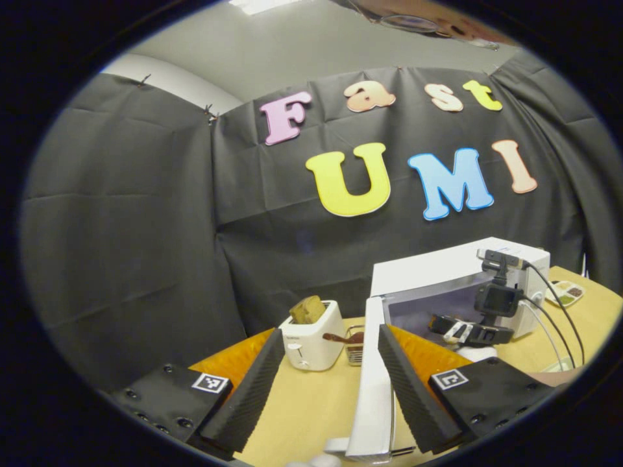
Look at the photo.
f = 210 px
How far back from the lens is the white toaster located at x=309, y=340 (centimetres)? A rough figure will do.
47 centimetres
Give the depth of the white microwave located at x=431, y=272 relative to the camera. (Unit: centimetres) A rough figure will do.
43 centimetres
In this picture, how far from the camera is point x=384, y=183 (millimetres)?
813 millimetres
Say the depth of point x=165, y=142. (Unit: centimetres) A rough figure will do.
71 centimetres
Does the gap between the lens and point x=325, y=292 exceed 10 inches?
yes
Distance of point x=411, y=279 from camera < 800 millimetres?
yes
